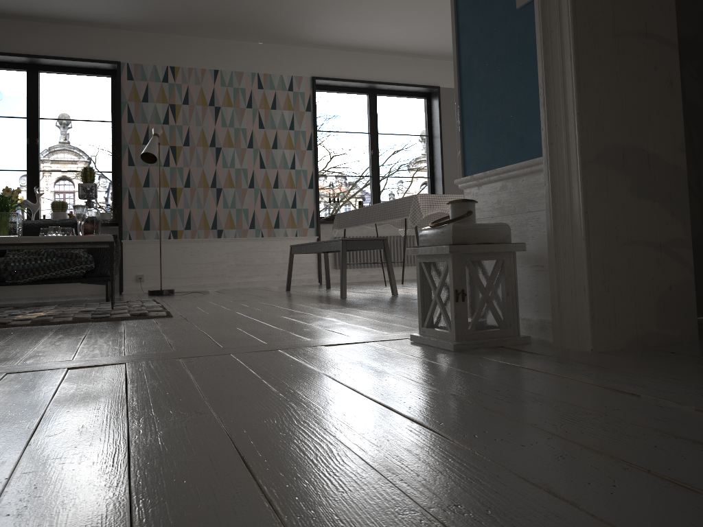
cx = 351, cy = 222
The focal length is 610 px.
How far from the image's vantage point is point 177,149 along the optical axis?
23.2ft

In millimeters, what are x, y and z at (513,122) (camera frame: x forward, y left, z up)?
(2117, -566, 347)

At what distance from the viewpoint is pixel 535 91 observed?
78.9 inches

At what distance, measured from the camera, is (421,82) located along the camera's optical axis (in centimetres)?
827

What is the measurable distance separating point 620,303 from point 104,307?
3.63 metres

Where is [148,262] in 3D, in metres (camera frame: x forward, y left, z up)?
(6.86, 2.29, -0.46)

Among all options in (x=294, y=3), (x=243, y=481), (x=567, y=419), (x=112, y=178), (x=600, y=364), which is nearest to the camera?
(x=243, y=481)

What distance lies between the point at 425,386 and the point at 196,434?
0.53 metres

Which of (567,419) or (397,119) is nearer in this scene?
(567,419)

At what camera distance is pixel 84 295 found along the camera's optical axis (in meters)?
6.68

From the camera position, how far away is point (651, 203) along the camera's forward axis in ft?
6.10

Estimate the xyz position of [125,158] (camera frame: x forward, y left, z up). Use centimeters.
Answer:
(686, 255, 71)

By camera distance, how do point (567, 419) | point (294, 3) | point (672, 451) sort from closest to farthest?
point (672, 451) → point (567, 419) → point (294, 3)

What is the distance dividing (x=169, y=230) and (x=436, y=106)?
392 cm

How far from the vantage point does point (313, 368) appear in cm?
164

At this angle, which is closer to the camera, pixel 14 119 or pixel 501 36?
pixel 501 36

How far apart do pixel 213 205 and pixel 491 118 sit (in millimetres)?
5368

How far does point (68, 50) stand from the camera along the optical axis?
22.1ft

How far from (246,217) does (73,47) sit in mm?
2687

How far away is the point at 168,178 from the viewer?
23.0 ft

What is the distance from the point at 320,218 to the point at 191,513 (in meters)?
7.13

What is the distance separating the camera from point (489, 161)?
226 centimetres

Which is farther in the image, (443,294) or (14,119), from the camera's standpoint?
(14,119)
